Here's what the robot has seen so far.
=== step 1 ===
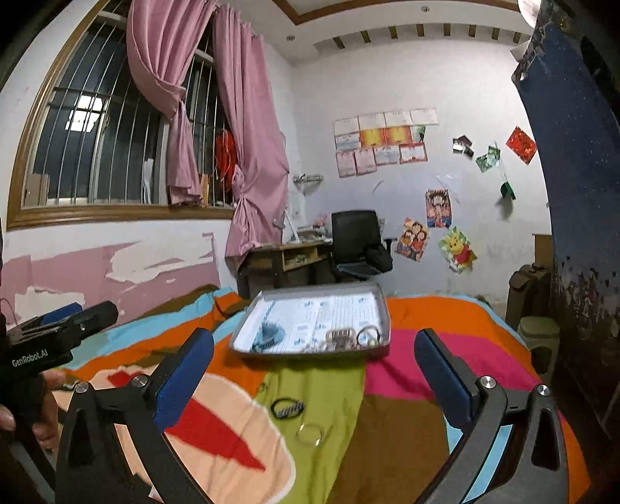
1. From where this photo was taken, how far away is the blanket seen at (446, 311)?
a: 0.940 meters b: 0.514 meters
b
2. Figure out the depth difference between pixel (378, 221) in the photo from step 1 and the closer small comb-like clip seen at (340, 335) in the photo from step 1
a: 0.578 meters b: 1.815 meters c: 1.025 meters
b
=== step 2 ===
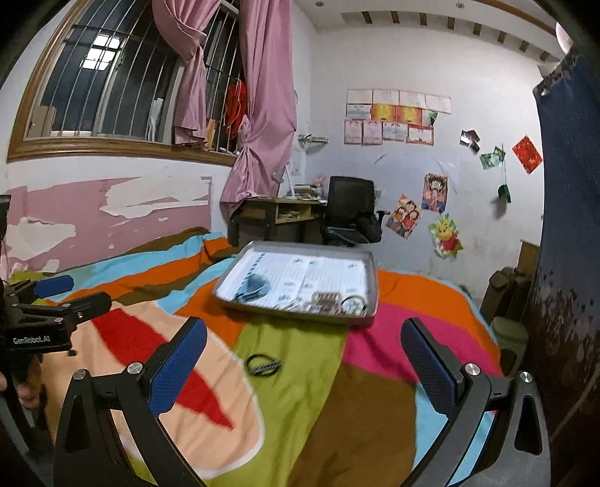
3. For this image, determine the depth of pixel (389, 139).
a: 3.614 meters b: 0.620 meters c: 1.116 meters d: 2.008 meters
d
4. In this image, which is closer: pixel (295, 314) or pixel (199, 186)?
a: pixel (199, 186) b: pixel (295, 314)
b
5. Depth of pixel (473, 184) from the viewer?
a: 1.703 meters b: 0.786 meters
a
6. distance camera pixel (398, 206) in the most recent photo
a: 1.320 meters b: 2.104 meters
b
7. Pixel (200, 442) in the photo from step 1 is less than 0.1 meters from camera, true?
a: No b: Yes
a
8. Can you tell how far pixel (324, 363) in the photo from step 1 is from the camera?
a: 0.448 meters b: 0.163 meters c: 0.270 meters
a
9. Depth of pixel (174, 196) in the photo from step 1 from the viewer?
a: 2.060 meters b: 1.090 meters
b
